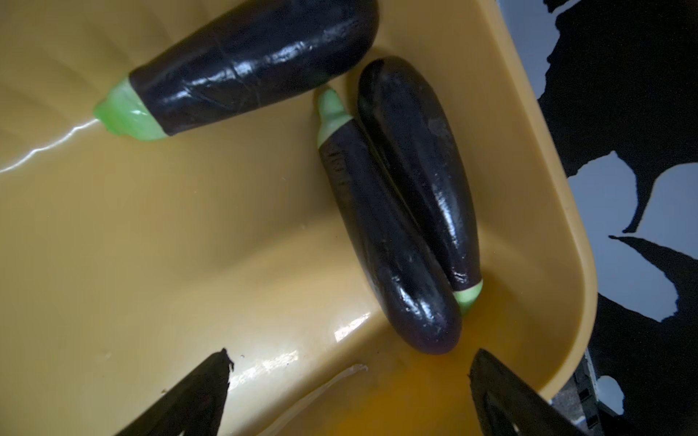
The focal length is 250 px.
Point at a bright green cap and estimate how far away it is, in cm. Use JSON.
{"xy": [124, 115], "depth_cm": 11.6}
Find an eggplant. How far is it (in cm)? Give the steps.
Pixel: (408, 280)
Edges: (319, 99), (443, 352)
Span in the image = sqrt((443 - 319)^2 + (352 - 99)^2) = 282 px
Actual span: about 15.7 cm
Distance = focal length * actual span / span in the image = 250 * 15.7 / 282 = 13.9 cm
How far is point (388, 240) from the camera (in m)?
0.134
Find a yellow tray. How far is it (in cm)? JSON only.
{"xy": [175, 249], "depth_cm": 14.4}
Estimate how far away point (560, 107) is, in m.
0.192
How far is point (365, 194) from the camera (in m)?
0.137
